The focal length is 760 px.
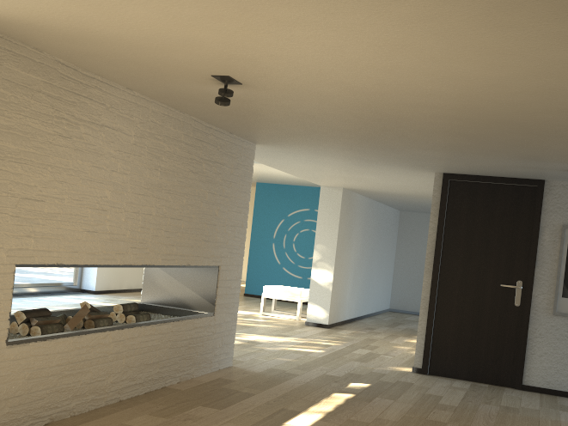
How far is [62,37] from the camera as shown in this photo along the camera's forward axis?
3.47 meters

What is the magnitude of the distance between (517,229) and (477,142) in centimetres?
218

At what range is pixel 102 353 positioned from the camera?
457 cm

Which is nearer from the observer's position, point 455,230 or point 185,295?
point 185,295

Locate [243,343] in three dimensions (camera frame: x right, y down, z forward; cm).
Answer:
(-43, 140, 806)

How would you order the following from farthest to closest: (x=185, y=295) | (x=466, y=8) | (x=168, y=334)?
(x=185, y=295), (x=168, y=334), (x=466, y=8)

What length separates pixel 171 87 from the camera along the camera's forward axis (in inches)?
174

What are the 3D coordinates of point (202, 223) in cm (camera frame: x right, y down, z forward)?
(-62, 8, 577)

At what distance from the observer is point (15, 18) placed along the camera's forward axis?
3.22 m

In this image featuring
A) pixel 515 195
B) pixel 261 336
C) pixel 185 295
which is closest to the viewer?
pixel 185 295

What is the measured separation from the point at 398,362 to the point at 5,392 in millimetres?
4989

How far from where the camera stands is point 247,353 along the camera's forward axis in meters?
7.43

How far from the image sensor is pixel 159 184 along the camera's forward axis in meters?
5.08

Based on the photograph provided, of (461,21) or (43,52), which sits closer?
(461,21)

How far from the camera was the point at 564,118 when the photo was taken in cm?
418

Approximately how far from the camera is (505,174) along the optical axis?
703cm

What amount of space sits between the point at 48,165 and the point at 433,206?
4.40m

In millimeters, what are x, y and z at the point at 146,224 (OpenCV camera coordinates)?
(-897, 76, 4942)

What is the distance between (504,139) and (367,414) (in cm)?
208

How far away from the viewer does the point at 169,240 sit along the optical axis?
5277 mm

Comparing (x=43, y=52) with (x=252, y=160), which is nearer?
(x=43, y=52)

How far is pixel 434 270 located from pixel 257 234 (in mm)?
7443

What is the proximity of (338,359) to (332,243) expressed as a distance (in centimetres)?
301
